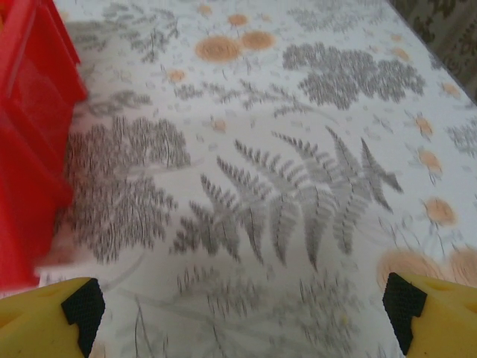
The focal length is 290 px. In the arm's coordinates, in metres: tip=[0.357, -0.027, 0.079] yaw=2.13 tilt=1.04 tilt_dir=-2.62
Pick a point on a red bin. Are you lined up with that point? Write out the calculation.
Red bin: at (42, 86)
Where the gripper would land, going straight down: (235, 322)
Offset right in the picture ≈ -0.110 m
Offset up in the picture ≈ 0.114 m
Picture right, in the arm's axes = (cos(yaw), sin(yaw)) = (cos(2.13), sin(2.13)) = (-0.531, 0.848)
Picture up, in the arm's axes = (-sin(yaw), cos(yaw)) = (-0.848, -0.531)
Move = offset right · picture right + offset up · picture up = -0.110 · (-0.531, 0.848) + 0.114 · (-0.848, -0.531) = (-0.038, -0.154) m
Goal = tip + move = (0.357, -0.027) + (-0.038, -0.154) = (0.319, -0.181) m
Distance to move = √((-0.038)² + (-0.154)²) = 0.159 m
Lined up (within 0.02 m)? 0.159 ≥ 0.02, so no
